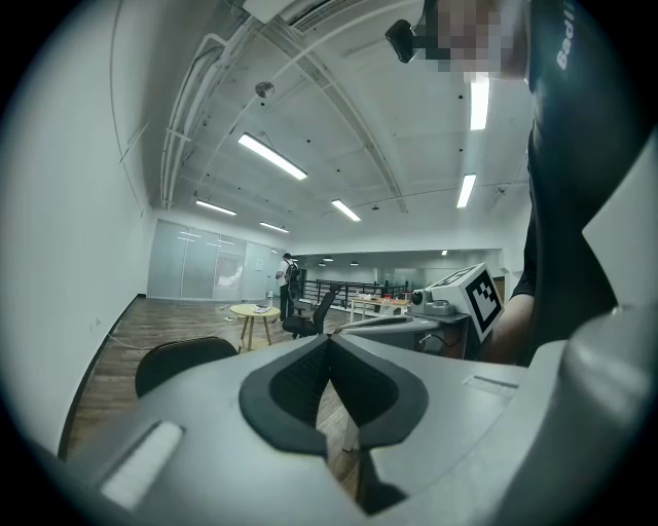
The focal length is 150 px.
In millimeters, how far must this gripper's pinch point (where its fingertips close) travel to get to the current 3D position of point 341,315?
4905

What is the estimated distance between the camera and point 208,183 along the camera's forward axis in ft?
11.654

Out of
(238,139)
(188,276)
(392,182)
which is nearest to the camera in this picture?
(238,139)

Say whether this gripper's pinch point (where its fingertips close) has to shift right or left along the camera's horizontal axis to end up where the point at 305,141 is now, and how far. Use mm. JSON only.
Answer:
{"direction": "left", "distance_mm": 391}

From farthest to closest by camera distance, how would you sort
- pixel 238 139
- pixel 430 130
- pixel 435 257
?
pixel 435 257, pixel 238 139, pixel 430 130

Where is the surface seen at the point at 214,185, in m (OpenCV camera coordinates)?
(-3.250, -2.162, 3.687)

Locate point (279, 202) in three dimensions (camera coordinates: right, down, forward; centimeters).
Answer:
(-159.0, -191.9, 494.7)

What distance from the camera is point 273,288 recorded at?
636.9 cm

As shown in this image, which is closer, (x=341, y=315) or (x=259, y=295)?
(x=341, y=315)

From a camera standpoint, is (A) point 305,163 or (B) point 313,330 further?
(A) point 305,163

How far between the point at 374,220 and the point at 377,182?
5.084ft

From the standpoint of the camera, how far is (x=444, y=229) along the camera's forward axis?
3.754 metres

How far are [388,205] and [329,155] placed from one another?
7.753 ft

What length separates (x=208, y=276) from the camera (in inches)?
169.51

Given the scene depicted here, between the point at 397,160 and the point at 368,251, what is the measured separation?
2811mm

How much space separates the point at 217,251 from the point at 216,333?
3.349 m

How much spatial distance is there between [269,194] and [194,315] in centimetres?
387.9

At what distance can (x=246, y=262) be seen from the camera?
213.36 inches

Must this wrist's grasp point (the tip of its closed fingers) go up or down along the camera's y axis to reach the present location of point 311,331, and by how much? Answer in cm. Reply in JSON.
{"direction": "down", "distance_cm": 94.5}

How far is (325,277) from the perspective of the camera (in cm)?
590.2

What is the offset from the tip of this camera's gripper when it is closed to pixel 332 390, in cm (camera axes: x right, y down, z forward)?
(5.7, 129.6, 119.9)

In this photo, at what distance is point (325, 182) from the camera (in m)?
3.741

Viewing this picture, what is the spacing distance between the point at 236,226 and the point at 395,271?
5955 millimetres

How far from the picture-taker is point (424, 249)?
13.186 feet

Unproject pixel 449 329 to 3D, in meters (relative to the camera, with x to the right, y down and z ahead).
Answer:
(0.123, 0.069, 0.123)

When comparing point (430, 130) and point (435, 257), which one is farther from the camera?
point (435, 257)

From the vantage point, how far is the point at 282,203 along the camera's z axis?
5.006 metres
